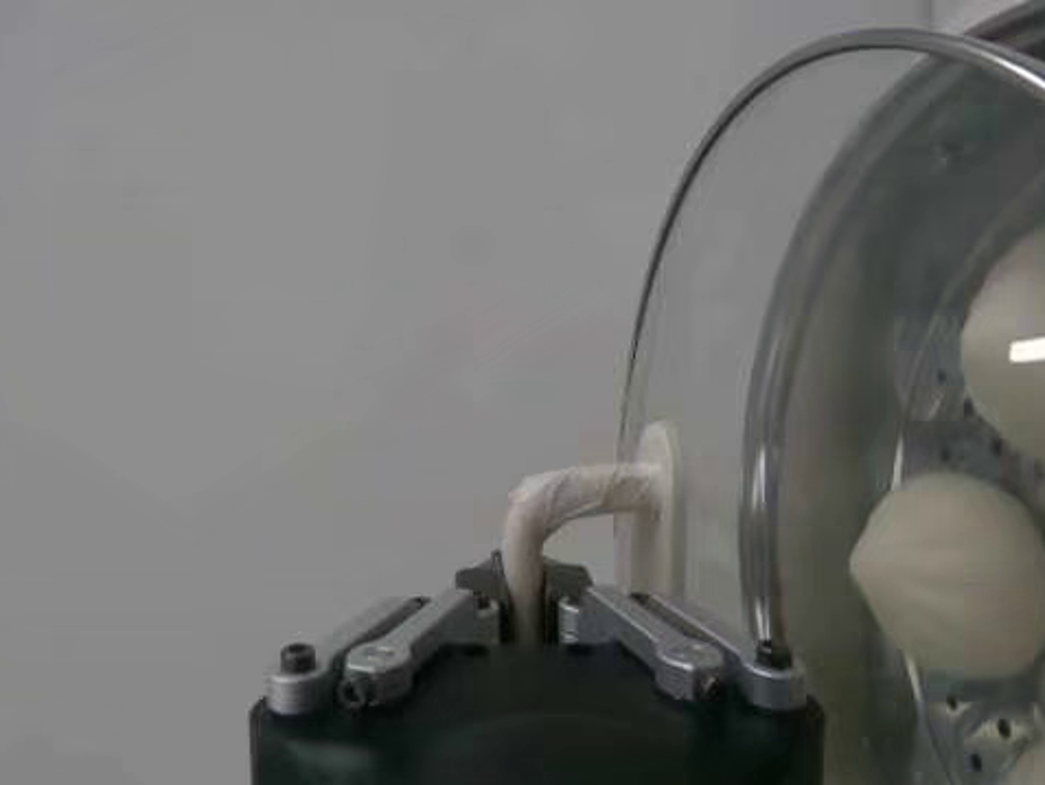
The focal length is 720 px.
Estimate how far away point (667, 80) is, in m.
0.55
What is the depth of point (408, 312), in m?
0.53
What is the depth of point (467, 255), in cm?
53.7
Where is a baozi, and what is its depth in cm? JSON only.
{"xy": [956, 575], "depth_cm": 24.2}
